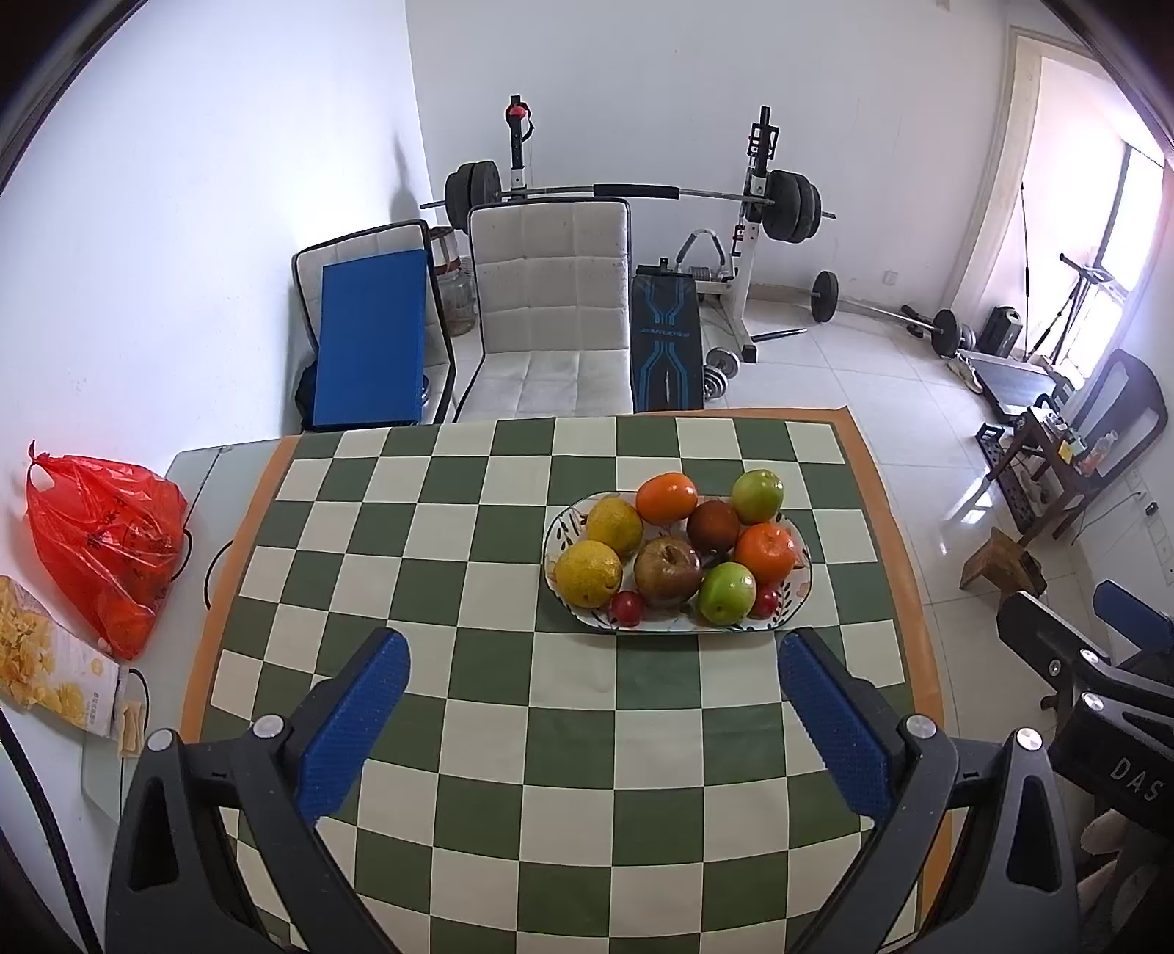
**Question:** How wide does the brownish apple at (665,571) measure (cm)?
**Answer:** 6.2 centimeters

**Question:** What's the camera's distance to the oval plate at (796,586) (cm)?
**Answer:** 41.2 centimeters

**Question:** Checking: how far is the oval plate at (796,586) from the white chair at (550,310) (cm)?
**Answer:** 92.2 centimeters

